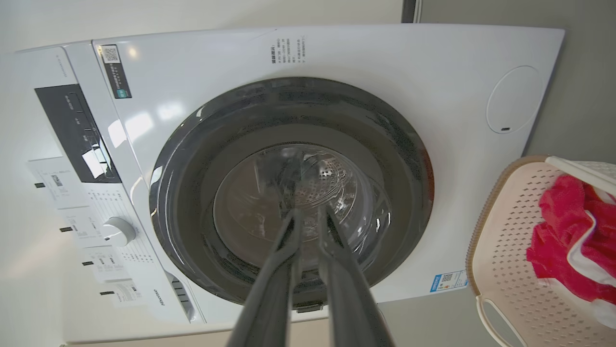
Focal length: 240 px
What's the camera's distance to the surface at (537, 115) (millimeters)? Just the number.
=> 371
